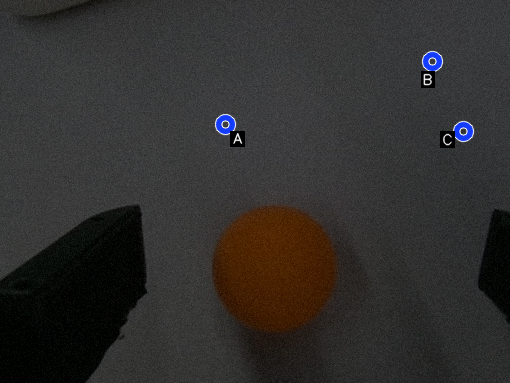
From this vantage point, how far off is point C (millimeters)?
Roughly 142 millimetres.
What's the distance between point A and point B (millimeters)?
Roughly 101 millimetres.
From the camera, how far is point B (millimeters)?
Roughly 156 millimetres.
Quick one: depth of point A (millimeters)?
Roughly 159 millimetres.
